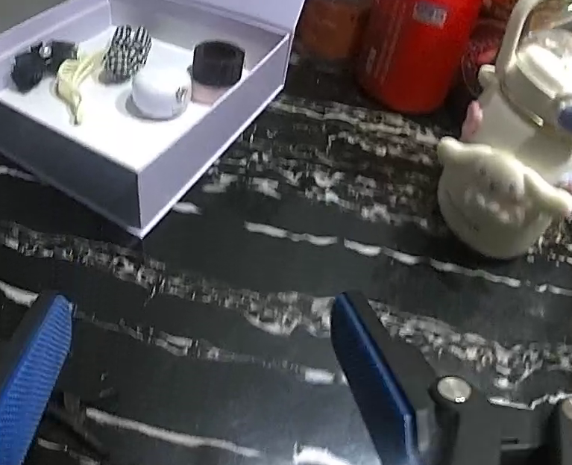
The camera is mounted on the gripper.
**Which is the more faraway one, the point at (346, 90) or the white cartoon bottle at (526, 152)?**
The point at (346, 90)

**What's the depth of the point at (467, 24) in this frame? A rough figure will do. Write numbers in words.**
Fourteen inches

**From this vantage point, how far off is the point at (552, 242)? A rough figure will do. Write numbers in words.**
Fourteen inches

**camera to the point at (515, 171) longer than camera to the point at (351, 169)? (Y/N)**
N

